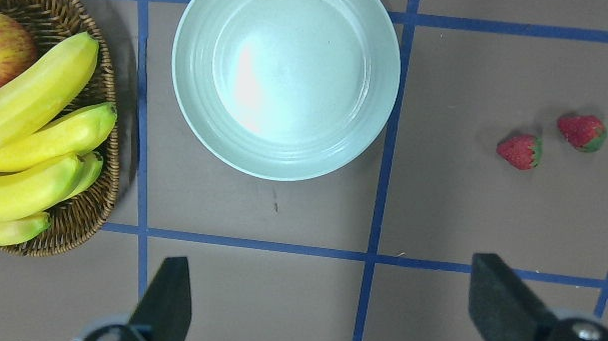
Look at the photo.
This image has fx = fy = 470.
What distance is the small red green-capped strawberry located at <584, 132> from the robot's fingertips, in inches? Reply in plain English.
That's about 13.4 inches.

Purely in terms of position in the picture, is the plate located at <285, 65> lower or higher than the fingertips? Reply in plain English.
In the picture, the plate located at <285, 65> appears higher than the fingertips.

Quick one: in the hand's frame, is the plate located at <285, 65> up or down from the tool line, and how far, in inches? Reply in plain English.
The gripper should go 2.4 inches up.

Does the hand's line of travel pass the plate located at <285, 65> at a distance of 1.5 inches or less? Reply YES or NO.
NO

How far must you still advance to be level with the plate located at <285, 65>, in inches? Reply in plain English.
Close to 11.1 inches.

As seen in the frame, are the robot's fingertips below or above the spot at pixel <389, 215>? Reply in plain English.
The robot's fingertips appear below the spot at pixel <389, 215> in the frame.

